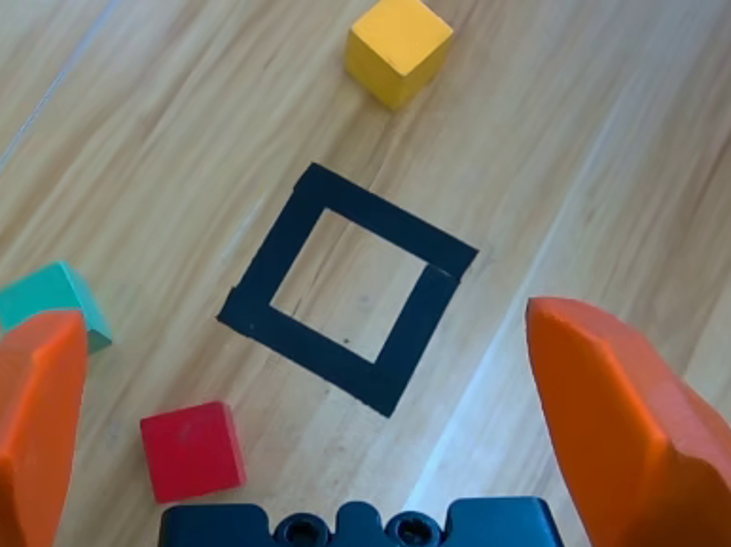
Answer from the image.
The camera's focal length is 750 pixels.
Suppose someone rolled the teal-green cube seen at [50, 288] directly at the yellow cube seen at [400, 38]. Would it head toward the right or left of the photo?
Right.

Dragging the teal-green cube seen at [50, 288] to the left in the image: away from the centre or toward the centre?
Away from the centre.

Would nudging the small red cube seen at [194, 455] leftward in the camera's view give it more room from the yellow cube seen at [400, 38]?
Yes.

If the robot turned its wrist camera as little as possible so that the small red cube seen at [194, 455] just slipped out of view, would it turn left or right?
Right.

